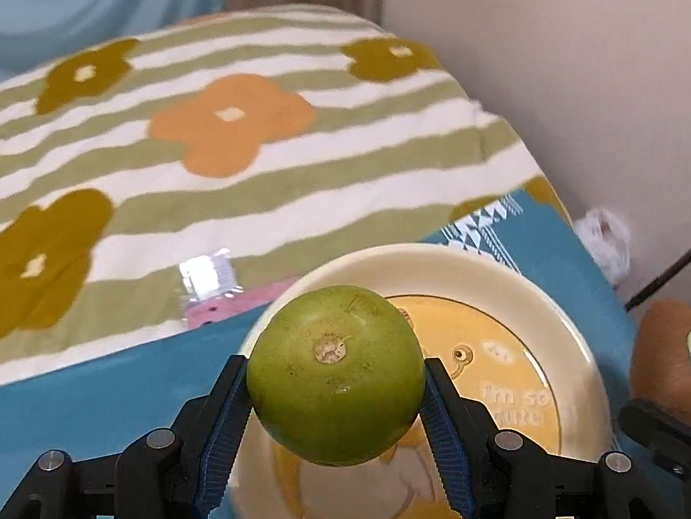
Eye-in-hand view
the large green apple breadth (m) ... 0.051
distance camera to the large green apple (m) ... 0.096
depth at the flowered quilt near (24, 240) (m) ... 0.458
